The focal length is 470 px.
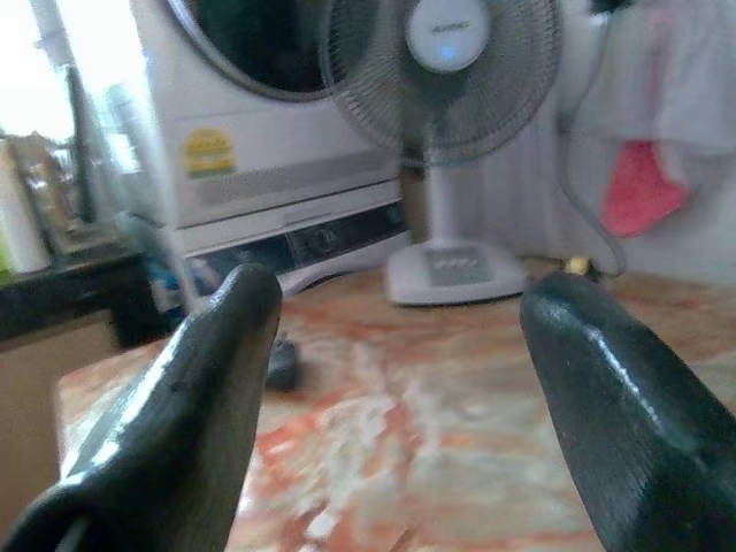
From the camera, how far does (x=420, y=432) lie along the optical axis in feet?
1.543

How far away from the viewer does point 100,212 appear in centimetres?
95.6

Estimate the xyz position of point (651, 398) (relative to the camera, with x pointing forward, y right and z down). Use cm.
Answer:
(6.3, 3.8, 1.7)

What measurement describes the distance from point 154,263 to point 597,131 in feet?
2.948

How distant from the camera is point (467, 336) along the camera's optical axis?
0.650 meters

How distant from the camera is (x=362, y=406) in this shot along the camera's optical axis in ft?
1.719

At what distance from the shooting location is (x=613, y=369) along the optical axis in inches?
2.77

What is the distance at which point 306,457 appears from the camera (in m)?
0.459

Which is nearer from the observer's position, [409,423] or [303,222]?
[409,423]

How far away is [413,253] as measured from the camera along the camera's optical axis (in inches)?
33.69

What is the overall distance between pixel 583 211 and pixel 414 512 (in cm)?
71.7

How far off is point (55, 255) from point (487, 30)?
0.893 metres

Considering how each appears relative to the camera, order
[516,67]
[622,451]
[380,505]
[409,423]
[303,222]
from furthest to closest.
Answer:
[303,222] > [516,67] > [409,423] > [380,505] > [622,451]

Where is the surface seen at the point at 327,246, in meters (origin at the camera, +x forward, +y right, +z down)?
(1.044, -0.101, -0.059)

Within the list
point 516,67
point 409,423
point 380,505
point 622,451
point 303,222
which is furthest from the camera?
point 303,222

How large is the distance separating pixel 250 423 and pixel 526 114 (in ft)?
2.394

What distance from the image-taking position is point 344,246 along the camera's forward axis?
1.069 meters

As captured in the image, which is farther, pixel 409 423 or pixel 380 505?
pixel 409 423

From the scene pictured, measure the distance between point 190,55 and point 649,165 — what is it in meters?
0.797

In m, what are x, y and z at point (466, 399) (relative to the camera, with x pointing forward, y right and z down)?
(0.514, 0.102, 0.138)

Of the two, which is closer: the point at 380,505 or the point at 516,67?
the point at 380,505

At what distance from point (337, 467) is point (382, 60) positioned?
581 mm

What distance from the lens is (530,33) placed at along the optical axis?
0.682 meters
